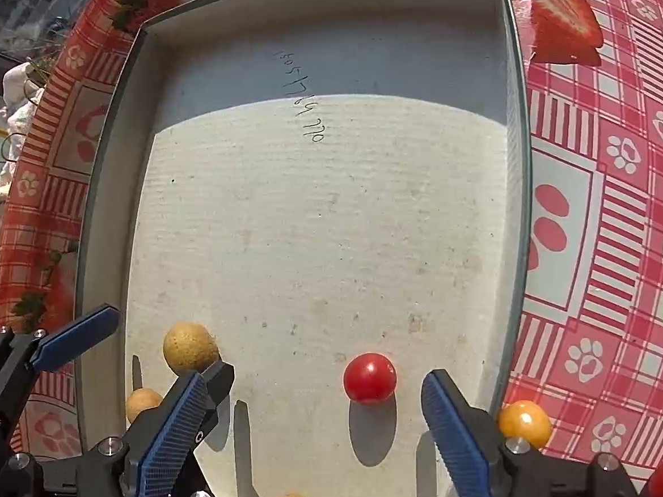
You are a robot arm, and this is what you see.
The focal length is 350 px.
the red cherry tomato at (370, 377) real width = 0.020 m
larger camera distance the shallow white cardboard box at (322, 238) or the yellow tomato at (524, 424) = the shallow white cardboard box
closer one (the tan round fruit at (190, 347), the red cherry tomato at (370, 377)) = the red cherry tomato
